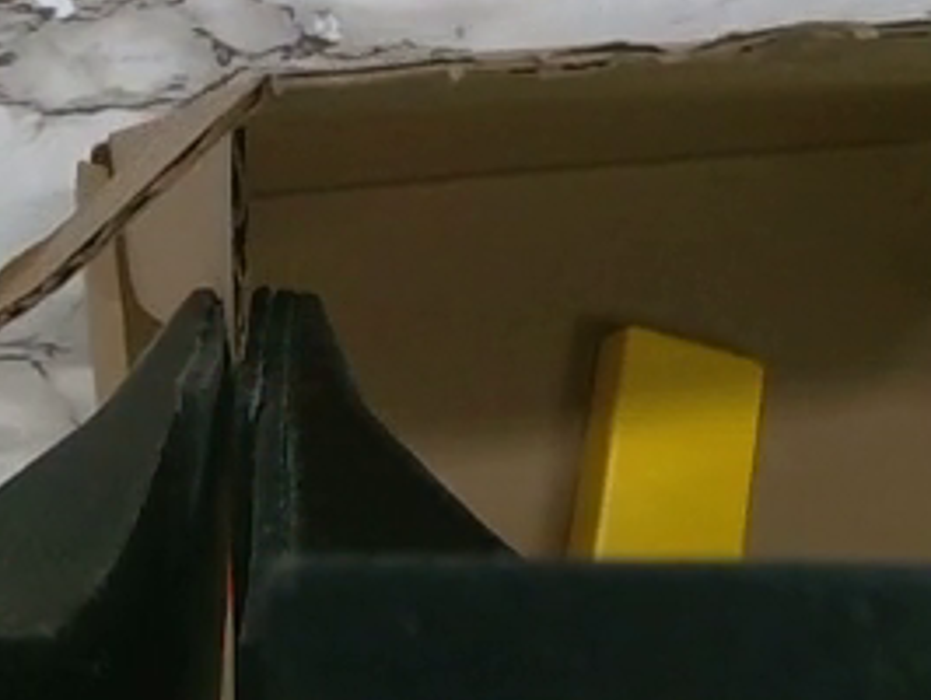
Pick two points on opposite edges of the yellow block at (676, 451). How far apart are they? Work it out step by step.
Physical size ≈ 3.1 cm
Opposite edges: (591, 440), (754, 461)
Size in the image = sqrt((754 - 591)^2 + (461 - 440)^2) = 164 px
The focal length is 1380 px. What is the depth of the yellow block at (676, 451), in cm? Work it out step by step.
Distance from the camera = focal length * physical size / size in the image = 1380 * 3.1 / 164 = 26.1 cm
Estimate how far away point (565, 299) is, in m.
0.273
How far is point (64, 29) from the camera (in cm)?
27.1
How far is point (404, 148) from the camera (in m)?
0.254
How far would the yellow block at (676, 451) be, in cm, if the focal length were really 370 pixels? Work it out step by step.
Distance from the camera = focal length * physical size / size in the image = 370 * 3.1 / 164 = 7.0 cm
